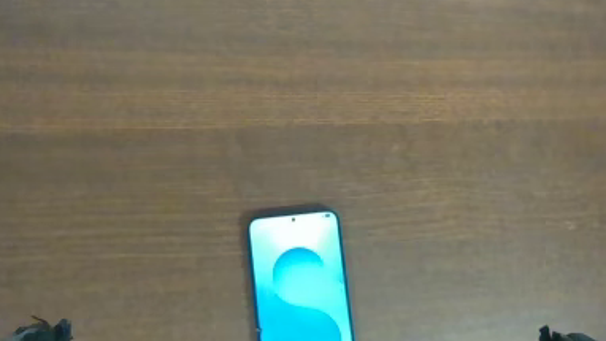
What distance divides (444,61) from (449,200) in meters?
0.132

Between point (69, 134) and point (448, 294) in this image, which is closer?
point (69, 134)

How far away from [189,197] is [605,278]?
384 mm

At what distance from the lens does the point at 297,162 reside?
438 millimetres

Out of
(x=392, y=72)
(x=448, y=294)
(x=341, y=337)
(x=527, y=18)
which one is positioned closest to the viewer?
(x=341, y=337)

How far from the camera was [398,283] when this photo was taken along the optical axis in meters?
0.434

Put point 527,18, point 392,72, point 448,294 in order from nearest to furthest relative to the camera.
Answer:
point 448,294, point 392,72, point 527,18

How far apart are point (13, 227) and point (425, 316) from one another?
334mm

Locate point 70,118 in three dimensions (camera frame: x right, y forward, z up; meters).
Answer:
(-0.183, 0.413, 0.041)

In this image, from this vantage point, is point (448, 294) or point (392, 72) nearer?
point (448, 294)

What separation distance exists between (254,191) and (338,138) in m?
0.086

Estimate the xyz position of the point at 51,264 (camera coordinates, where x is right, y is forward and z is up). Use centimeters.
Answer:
(-18.8, 39.0, -7.0)

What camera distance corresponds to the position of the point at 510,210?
1.524 feet

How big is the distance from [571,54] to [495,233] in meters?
0.205

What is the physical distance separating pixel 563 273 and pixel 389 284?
0.553 feet

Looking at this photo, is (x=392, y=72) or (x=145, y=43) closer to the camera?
(x=145, y=43)

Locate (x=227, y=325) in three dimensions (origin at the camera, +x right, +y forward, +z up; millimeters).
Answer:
(-58, 403, -121)

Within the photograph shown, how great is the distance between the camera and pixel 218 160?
427mm

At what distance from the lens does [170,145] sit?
422 millimetres

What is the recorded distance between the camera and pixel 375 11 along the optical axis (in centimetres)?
47.8

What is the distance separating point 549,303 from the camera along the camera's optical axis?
1.490ft

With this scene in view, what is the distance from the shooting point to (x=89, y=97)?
418mm

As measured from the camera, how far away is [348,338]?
40.9 centimetres
